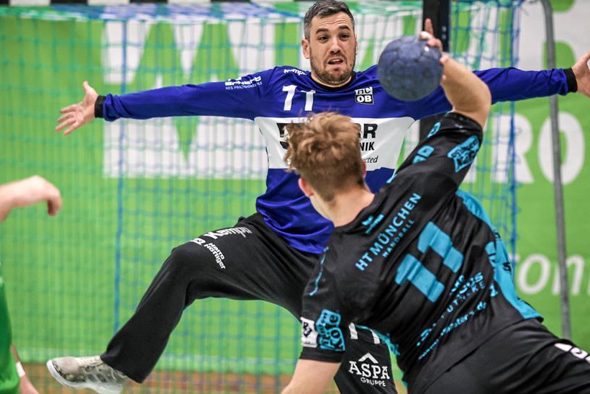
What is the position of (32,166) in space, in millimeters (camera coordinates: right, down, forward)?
(-2132, -245, 15030)

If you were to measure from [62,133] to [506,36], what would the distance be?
12.6 ft

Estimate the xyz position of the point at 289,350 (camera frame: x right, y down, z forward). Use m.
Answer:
(-0.04, 1.19, 14.36)

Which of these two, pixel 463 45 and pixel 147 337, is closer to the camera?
pixel 147 337

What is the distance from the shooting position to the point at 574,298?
13.6 meters

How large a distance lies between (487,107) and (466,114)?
0.31 feet

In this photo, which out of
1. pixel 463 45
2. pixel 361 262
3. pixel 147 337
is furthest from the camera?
pixel 463 45

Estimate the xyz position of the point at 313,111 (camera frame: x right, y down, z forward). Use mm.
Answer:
(90, -419, 9101)

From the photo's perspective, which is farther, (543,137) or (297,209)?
(543,137)

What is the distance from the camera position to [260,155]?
14.6m

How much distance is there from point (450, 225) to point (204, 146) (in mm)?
8386

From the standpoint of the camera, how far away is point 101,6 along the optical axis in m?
11.7

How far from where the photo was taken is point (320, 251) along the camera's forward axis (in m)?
8.99

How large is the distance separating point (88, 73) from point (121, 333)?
6.72 m

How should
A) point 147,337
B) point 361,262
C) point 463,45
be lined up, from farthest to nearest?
point 463,45, point 147,337, point 361,262

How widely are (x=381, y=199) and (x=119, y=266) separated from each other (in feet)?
28.4

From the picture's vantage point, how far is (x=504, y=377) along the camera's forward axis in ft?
19.4

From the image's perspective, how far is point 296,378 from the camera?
6.14 metres

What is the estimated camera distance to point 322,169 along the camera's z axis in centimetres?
628

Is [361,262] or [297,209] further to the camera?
[297,209]

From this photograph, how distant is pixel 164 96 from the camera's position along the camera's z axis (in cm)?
915

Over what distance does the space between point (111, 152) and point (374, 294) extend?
9.03m

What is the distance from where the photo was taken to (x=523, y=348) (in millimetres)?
5959
